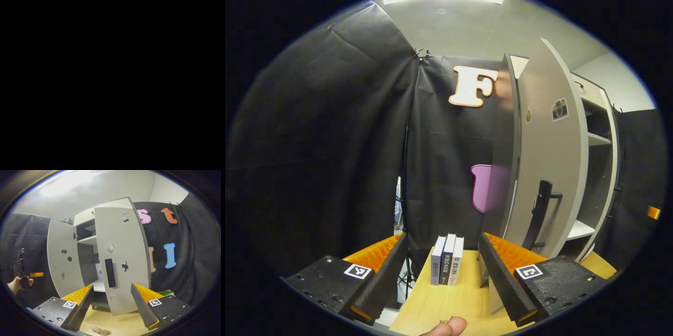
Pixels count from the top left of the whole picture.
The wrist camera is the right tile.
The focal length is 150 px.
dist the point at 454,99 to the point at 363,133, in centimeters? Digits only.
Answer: 47.7
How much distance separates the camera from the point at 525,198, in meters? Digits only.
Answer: 0.303
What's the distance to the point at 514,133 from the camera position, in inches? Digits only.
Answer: 14.6
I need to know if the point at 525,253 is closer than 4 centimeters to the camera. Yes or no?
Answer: No
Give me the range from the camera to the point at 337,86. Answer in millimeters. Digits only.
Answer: 256
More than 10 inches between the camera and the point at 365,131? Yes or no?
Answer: Yes
